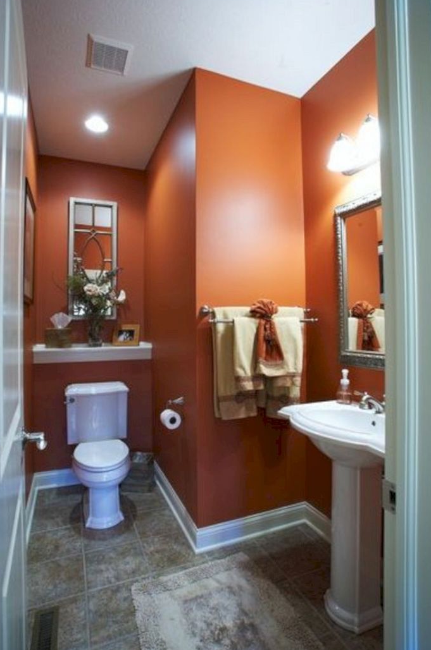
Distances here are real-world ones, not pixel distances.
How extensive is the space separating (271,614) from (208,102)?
253 cm

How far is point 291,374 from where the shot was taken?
70.7 inches

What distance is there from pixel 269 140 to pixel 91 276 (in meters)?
1.79

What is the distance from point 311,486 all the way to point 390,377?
174 centimetres

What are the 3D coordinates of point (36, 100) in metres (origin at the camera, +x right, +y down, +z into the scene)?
(-1.15, -1.44, 2.11)

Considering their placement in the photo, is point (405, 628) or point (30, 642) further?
point (30, 642)

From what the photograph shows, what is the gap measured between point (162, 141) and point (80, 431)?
2.24 metres

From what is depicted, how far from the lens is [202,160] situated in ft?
5.95

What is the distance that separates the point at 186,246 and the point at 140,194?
57.9 inches

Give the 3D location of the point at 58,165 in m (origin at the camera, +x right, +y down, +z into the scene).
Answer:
(-1.33, -1.35, 2.80)

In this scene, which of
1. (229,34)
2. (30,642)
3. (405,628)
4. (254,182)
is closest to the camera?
(405,628)

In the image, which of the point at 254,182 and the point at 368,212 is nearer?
the point at 368,212

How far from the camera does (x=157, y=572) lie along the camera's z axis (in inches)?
66.7

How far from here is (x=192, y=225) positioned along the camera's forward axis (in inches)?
72.7

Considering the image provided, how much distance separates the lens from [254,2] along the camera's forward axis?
4.77 ft

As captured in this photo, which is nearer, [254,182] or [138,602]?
[138,602]

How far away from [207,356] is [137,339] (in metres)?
1.28

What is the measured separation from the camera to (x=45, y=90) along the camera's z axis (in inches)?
79.3

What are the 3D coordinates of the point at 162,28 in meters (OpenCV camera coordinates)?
(-0.25, -1.42, 1.58)

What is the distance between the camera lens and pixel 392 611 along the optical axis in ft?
2.02

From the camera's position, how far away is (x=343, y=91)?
1782mm

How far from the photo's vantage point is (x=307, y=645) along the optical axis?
1.31 metres

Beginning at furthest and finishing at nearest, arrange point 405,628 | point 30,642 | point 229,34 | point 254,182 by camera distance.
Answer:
point 254,182, point 229,34, point 30,642, point 405,628
